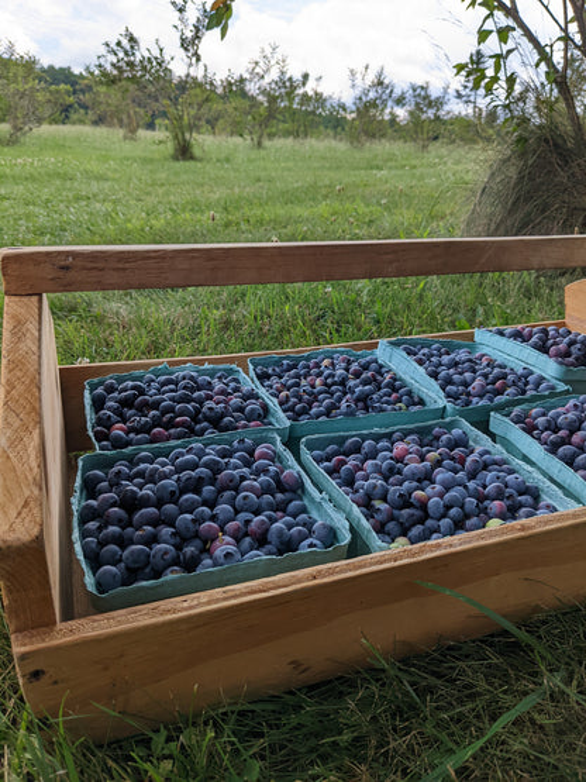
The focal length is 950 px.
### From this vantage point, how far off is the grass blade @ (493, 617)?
46.6 centimetres

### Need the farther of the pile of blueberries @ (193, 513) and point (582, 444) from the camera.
point (582, 444)

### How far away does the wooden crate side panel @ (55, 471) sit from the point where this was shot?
49.4 centimetres

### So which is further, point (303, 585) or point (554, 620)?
point (554, 620)

